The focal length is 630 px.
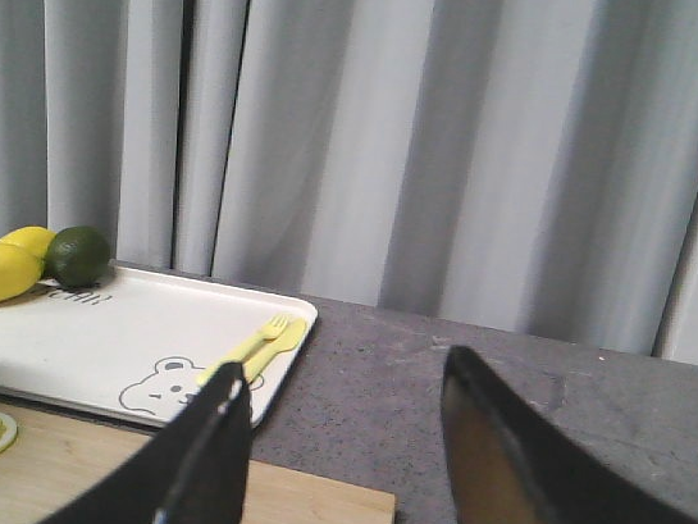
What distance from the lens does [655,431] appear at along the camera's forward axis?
599mm

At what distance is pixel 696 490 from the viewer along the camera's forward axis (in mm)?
524

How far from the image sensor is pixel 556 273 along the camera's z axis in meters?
0.761

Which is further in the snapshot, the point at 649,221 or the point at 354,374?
the point at 649,221

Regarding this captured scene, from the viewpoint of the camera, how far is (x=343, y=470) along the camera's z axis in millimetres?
491

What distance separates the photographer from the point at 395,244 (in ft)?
2.526

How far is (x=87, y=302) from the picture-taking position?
2.265 feet

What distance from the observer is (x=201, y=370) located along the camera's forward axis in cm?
59.1

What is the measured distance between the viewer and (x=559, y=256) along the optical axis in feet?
2.468

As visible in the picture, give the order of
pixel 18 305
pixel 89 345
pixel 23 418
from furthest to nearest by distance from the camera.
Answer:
pixel 18 305 → pixel 89 345 → pixel 23 418

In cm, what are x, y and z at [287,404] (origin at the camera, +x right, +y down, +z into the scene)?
(-5.4, 12.5, 56.4)

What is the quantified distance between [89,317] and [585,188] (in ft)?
1.856

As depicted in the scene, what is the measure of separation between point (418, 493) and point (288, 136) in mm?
448

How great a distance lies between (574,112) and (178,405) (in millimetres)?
501

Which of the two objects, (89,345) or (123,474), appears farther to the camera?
(89,345)

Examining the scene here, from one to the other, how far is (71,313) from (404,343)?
1.166 feet

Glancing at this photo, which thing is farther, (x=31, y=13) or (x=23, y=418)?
(x=31, y=13)

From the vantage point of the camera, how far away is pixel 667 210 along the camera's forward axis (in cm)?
69.9

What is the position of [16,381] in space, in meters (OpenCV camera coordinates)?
(-0.281, 0.100, 0.538)

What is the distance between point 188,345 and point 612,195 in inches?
19.71

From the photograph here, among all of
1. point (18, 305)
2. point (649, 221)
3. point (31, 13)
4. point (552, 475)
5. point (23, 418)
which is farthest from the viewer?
point (31, 13)

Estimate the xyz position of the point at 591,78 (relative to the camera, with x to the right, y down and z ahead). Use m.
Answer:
(0.259, -0.196, 0.674)

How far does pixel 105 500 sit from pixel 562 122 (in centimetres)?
69.0
